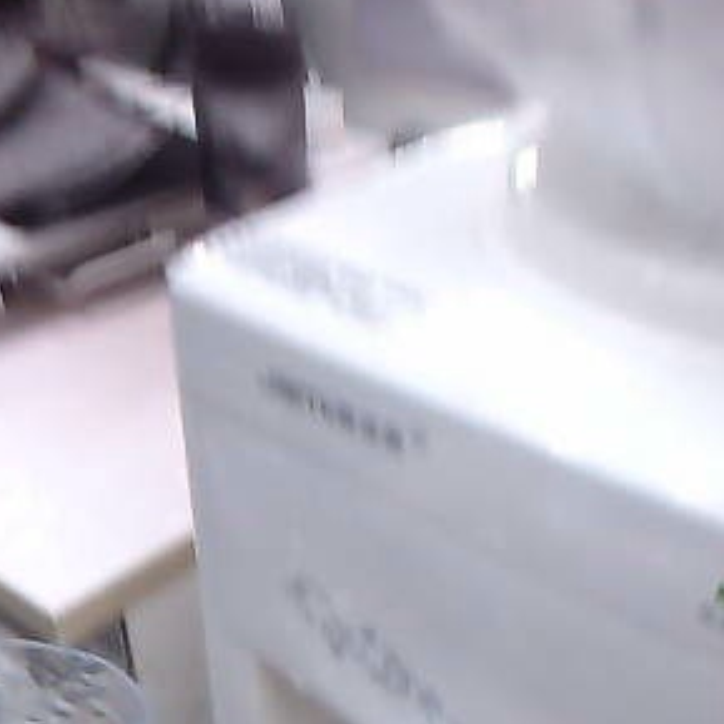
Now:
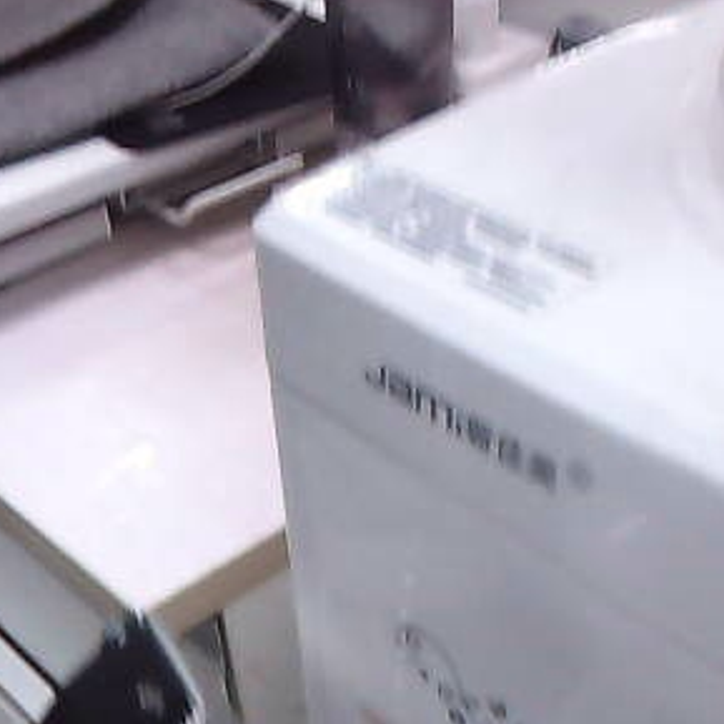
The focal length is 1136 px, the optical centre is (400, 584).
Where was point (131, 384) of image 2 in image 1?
[31, 430]
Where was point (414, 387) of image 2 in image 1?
[295, 386]
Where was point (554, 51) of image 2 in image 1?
[393, 146]
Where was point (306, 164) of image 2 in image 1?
[180, 238]
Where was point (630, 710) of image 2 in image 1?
[465, 614]
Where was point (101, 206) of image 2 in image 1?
out of view
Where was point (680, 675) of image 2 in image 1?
[497, 578]
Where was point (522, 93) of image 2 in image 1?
[365, 178]
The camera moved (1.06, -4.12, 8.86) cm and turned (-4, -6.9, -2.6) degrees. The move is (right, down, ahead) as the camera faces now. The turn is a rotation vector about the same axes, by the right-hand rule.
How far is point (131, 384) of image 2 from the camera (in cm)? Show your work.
Same point in image 1: (31, 430)
Lens distortion: small
Corrected for the turn = (31, 430) rotated by (4, 6.9, 2.6) degrees = (183, 341)
Disparity in x = 183 - 131 = 52 px
Pixels from centre = 183 - 400 = -217 px
Depth = (focal length * move right - pixels from centre * move ahead) / disparity = (1136 * 1.06 - (-217) * 8.86) / 52 = (1204.16 - (-1922.62)) / 52 = 3126.78 / 52 = 60.1 cm
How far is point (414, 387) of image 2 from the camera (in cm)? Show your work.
Same point in image 1: (295, 386)
Lens distortion: small
Corrected for the turn = (295, 386) rotated by (4, 6.9, 2.6) degrees = (443, 302)
Disparity in y = 302 - 387 = -85 px
Pixels from centre = 302 - 584 = -282 px
Depth = (focal length * move down - pixels from centre * move ahead) / disparity = (1136 * (-4.12) - (-282) * 8.86) / (-85) = (-4680.32 - (-2498.52)) / (-85) = -2181.8 / (-85) = 25.7 cm
